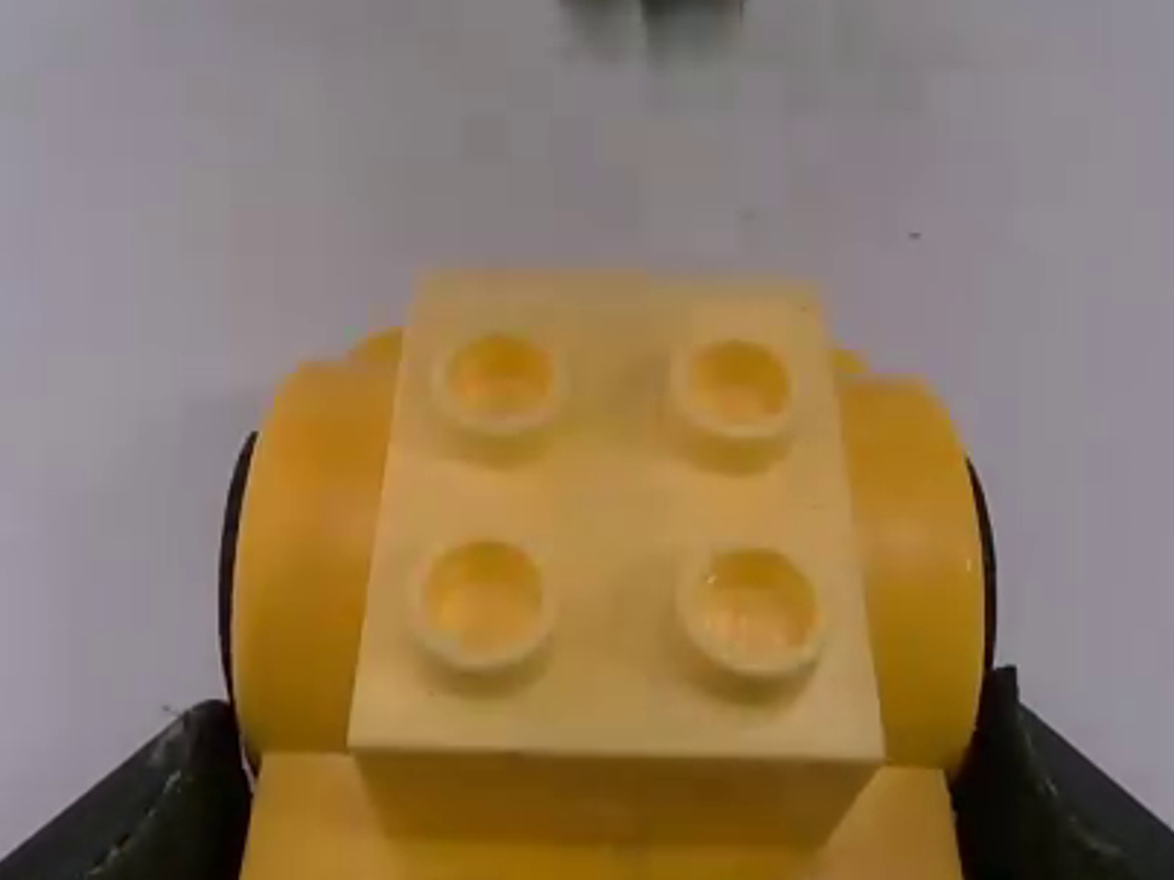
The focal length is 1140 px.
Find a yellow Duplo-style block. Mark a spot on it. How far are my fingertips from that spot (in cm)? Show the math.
Where the fingertips would meet: pixel (584, 773), depth ≈ 9.5 cm
Yellow Duplo-style block: pixel (616, 642), depth ≈ 6.7 cm
Forward = object depth - fingertip depth = 6.7 - 9.5 = -2.8 cm
Right of the fingertips ≈ 0.2 cm
Down from the fingertips ≈ -1.8 cm
Distance = √(forward² + right² + down²) = √((-2.8)² + 0.2² + (-1.8)²) = 3.3 cm
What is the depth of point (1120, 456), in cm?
12.7
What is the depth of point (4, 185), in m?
0.149
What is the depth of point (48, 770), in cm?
10.5
